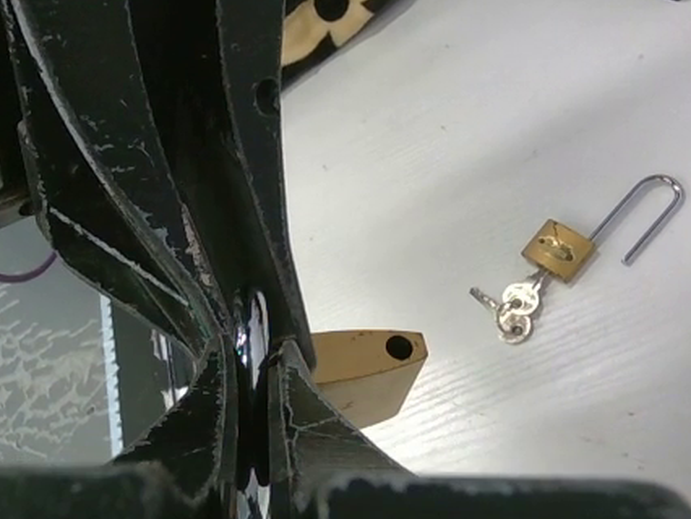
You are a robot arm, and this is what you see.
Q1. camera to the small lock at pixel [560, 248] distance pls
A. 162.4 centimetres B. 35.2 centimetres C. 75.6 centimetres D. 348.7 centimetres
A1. B

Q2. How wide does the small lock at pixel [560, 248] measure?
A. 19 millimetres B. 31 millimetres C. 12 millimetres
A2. B

